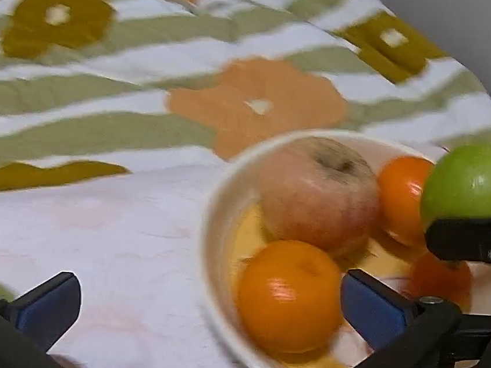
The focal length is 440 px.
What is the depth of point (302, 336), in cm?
19.6
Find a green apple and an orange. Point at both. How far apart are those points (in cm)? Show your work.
Green apple: at (478, 179), depth ~ 15.7 cm
Orange: at (291, 284), depth ~ 19.9 cm
Difference in the image plane ~ 8.9 cm
Depth difference = 19.9 - 15.7 = 4.2 cm
Total distance = sqrt(difference in the image plane**2 + depth difference**2) = sqrt(8.9**2 + 4.2**2) = 9.8 cm
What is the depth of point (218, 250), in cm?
25.2
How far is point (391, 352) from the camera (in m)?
0.07
